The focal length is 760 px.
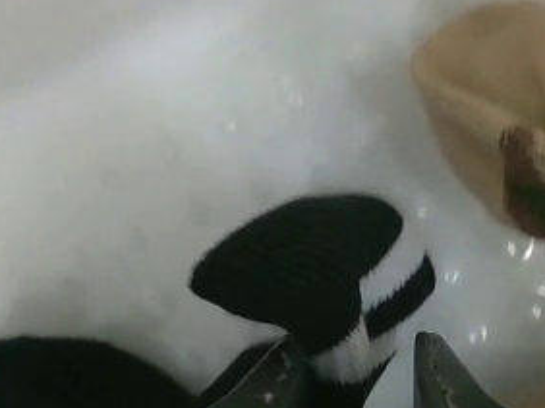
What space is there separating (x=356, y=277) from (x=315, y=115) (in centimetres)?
5.5

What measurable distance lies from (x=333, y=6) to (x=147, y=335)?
10.1 cm

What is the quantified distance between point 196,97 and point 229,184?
0.023 metres

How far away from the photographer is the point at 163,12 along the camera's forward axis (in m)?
0.191

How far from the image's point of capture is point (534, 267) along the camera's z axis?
0.579 ft

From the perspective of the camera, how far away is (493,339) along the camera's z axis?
18.2 cm

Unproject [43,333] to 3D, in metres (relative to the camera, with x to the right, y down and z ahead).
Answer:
(-0.065, 0.037, 0.221)

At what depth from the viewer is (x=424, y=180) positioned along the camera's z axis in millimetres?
183

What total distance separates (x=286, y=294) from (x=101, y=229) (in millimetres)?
82

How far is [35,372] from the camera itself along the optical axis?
198 mm

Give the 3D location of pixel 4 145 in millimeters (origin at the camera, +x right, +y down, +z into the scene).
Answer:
(-72, -15, 215)

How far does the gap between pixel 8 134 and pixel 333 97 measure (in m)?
0.090

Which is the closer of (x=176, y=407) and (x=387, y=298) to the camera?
(x=387, y=298)

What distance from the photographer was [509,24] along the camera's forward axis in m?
0.153

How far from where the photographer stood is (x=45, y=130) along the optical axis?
21.1 cm

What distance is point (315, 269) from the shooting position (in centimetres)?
14.8

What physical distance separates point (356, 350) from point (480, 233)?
2.14 inches

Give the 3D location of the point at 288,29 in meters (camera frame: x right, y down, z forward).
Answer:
(0.004, -0.042, 0.187)

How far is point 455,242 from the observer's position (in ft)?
0.601

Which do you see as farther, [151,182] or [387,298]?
[151,182]
